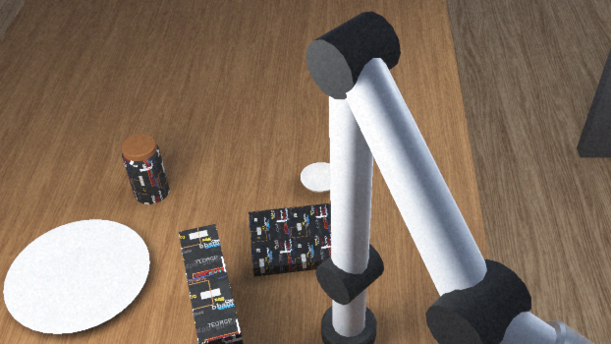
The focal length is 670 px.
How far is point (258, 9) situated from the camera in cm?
183.8

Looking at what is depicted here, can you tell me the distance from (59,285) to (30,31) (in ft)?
2.86

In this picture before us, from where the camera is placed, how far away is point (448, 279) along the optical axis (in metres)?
0.62

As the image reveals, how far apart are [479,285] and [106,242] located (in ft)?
2.72

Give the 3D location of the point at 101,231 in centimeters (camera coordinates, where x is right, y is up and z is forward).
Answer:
(-38.0, -11.1, 126.1)

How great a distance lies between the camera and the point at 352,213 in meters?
0.85

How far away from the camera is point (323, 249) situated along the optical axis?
120.0 cm

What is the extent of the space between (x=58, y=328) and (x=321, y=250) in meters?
0.46

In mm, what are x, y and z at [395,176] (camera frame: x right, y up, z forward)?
(88, -4, 658)

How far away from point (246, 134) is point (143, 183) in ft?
0.92

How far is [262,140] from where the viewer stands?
1.46m

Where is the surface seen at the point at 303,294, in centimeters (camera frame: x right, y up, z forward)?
(-0.4, -21.2, 116.1)

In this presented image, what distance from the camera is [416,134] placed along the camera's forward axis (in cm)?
66.9

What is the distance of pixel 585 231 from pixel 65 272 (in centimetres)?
160.3

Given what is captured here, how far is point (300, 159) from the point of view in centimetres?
140.6

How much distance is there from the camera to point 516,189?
225.7 centimetres

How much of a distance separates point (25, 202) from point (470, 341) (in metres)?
1.03

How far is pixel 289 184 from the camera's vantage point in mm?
1355
